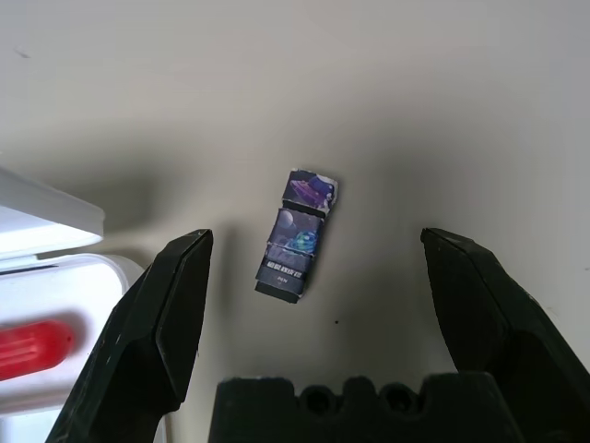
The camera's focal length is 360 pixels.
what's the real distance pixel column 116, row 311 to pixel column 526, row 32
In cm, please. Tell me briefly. Measured in 3D, the distance from pixel column 116, row 311 to pixel column 526, row 32 is 16.4 centimeters.
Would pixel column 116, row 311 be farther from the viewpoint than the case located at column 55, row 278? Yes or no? No.
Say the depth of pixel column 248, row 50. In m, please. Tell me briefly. The distance between the lens and pixel column 248, row 50 is 0.142 meters.
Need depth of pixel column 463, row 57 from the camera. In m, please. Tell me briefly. The distance between the lens and pixel column 463, row 57 is 0.134 meters.
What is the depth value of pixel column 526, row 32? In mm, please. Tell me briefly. Relative to the camera, pixel column 526, row 32 sits at a depth of 133 millimeters.
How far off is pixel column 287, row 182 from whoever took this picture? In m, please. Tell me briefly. Along the camera's viewing axis, pixel column 287, row 182 is 0.132 meters out.
